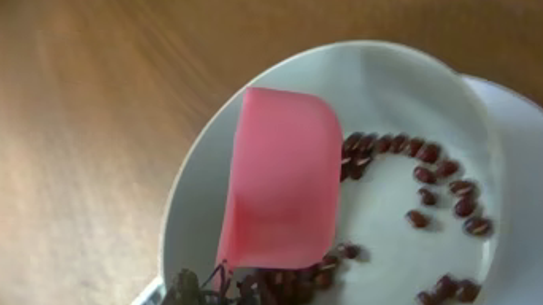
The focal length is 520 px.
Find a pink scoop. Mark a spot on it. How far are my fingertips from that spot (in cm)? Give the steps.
Where the fingertips would meet: pixel (227, 301), depth ≈ 9.5 cm
Pink scoop: pixel (277, 234), depth ≈ 10.5 cm
Forward = object depth − fingertip depth = 10.5 − 9.5 = 1.0 cm
Right of the fingertips ≈ 1.0 cm
Down from the fingertips ≈ -1.0 cm
Straight-line distance = √(forward² + right² + down²) = √(1.0² + 1.0² + (-1.0)²) = 1.7 cm
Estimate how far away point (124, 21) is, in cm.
49.5
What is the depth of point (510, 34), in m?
0.242
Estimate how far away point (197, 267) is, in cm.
19.2
